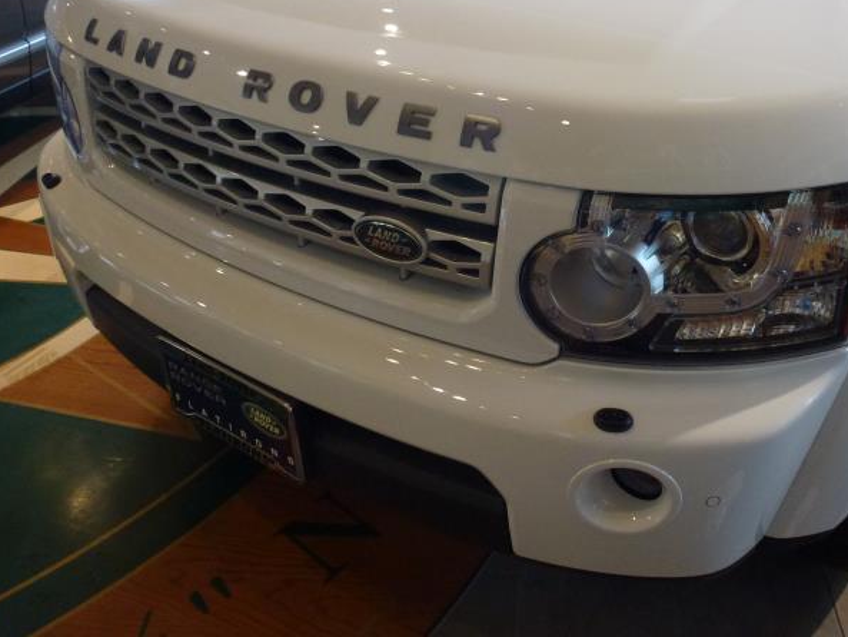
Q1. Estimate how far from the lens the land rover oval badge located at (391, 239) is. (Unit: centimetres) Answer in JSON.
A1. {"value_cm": 172.1}

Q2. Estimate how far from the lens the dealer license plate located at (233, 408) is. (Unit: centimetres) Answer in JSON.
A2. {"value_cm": 190.2}

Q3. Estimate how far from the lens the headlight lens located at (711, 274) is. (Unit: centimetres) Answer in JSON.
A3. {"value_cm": 163.8}

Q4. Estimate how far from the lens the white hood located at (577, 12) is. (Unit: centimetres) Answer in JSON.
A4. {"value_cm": 176.1}

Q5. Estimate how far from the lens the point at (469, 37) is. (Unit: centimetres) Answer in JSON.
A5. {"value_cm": 170.1}

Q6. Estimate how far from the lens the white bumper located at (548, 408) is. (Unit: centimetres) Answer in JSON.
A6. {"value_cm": 164.2}

